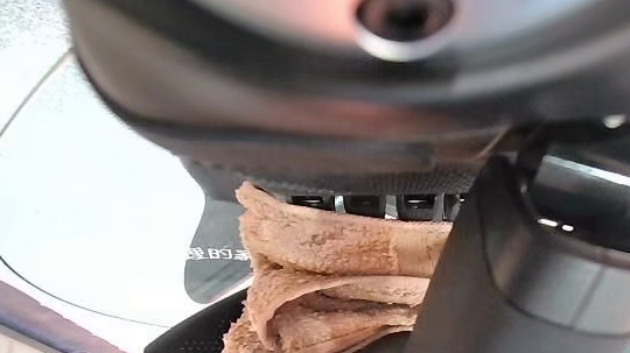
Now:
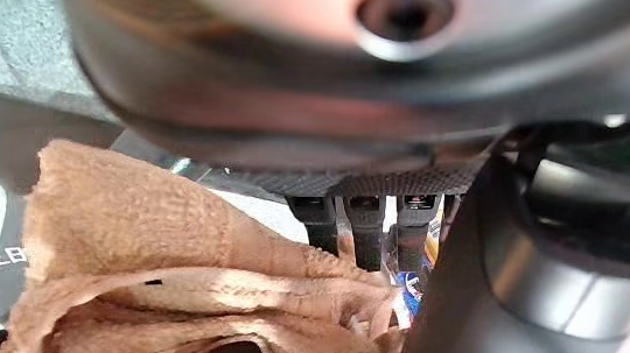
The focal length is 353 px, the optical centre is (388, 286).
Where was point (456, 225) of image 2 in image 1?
on the gripper
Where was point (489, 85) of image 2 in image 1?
on the gripper
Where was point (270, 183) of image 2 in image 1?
on the gripper
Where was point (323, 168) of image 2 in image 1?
on the gripper
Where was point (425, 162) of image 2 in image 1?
on the gripper
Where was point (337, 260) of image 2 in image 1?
hidden
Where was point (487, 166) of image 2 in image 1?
on the gripper
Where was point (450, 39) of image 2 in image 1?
on the gripper
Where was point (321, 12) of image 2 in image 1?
on the gripper
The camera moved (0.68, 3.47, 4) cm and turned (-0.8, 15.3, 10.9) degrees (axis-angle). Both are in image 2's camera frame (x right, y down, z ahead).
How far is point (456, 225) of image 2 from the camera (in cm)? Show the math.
Same point in image 1: it moves with the camera, so can't triangulate
Depth ≈ 6.6 cm
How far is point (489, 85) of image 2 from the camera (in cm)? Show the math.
Same point in image 1: it moves with the camera, so can't triangulate
Depth ≈ 4.7 cm
